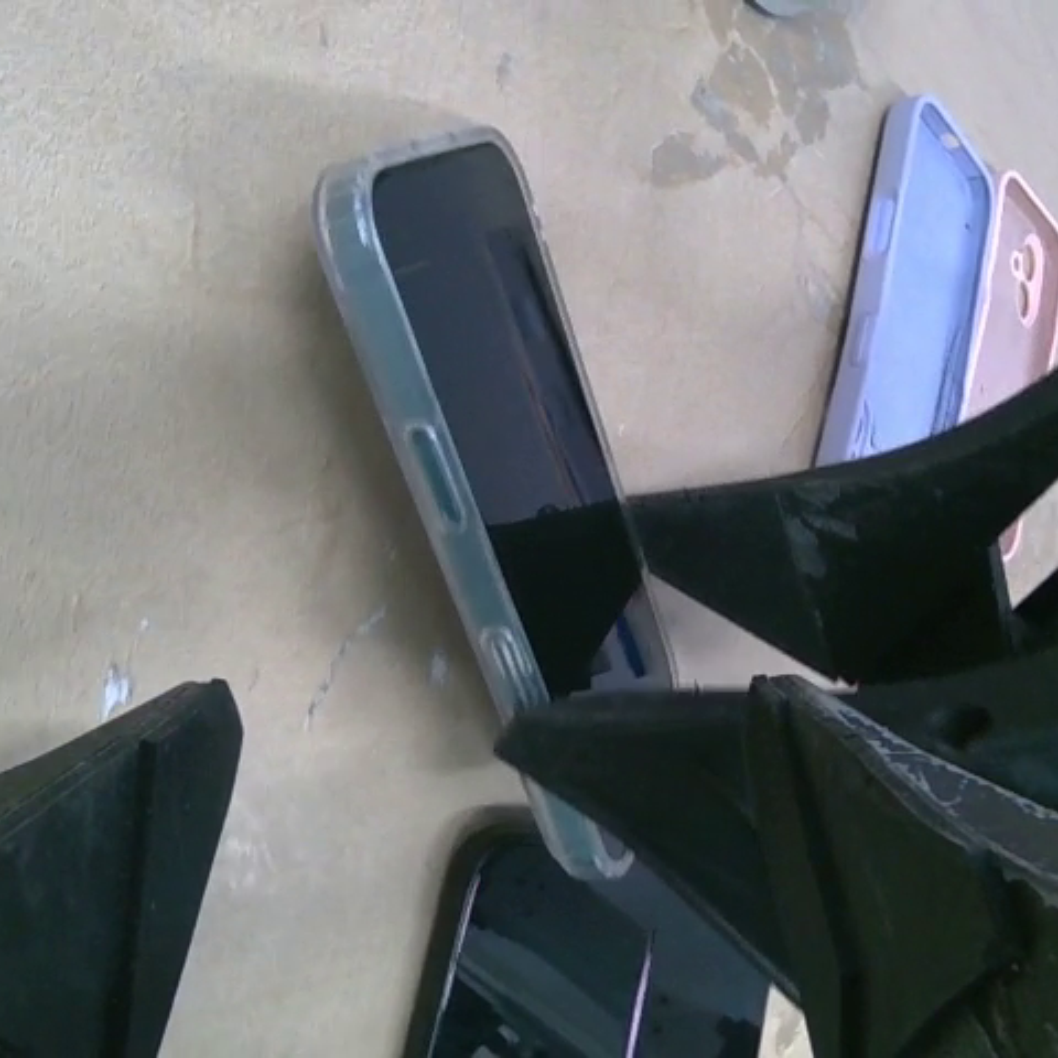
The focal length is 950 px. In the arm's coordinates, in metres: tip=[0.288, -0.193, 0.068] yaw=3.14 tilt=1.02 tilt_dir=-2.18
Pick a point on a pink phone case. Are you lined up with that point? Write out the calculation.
Pink phone case: pixel (1026, 258)
Spot straight below the gripper: (304, 648)
Offset right in the picture ≈ 0.354 m
Offset up in the picture ≈ 0.135 m
Picture right, in the arm's axes = (cos(yaw), sin(yaw)) = (cos(3.14), sin(3.14)) = (-1.000, 0.002)
Picture up, in the arm's axes = (-sin(yaw), cos(yaw)) = (-0.002, -1.000)
Move = offset right × picture right + offset up × picture up = 0.354 × (-1.000, 0.002) + 0.135 × (-0.002, -1.000) = (-0.354, -0.134) m
Target = tip + move = (0.288, -0.193) + (-0.354, -0.134) = (-0.066, -0.327) m
Distance to move = √((-0.354)² + (-0.134)²) = 0.379 m
Lined up (within 0.02 m)? 0.379 ≥ 0.02, so no
